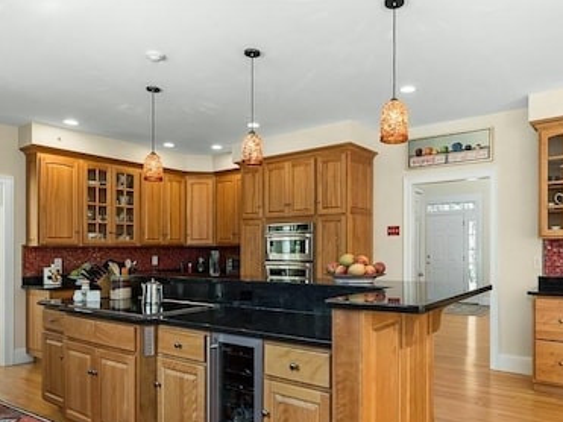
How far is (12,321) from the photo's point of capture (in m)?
5.38

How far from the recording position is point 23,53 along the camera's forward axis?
362 centimetres

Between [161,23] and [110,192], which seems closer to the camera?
[161,23]

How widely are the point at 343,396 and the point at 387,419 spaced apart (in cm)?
28

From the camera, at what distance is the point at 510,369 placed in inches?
169

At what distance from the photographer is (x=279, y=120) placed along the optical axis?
17.0 ft

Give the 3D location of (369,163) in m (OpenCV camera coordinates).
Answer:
(1.08, -0.57, 5.46)

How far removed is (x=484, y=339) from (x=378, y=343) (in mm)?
4790

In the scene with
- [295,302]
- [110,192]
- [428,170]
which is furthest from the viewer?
[110,192]

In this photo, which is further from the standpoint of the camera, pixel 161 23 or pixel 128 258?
pixel 128 258

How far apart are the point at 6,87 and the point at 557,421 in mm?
5247

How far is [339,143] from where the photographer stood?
5103 mm

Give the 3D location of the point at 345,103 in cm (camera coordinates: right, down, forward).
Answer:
(65, -105, 455)

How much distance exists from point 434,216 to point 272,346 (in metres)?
7.97

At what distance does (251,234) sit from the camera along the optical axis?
5.81m

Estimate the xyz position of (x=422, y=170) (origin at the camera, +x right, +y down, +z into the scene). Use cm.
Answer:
(164, -46, 511)

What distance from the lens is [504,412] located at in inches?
127

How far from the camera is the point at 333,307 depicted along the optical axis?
1845mm

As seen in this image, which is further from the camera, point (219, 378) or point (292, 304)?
point (292, 304)

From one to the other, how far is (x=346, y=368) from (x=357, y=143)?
3.72m

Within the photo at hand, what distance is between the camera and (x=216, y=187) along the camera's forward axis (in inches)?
279

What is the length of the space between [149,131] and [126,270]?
260 cm

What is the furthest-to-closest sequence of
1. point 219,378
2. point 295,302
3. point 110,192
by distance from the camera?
point 110,192, point 295,302, point 219,378
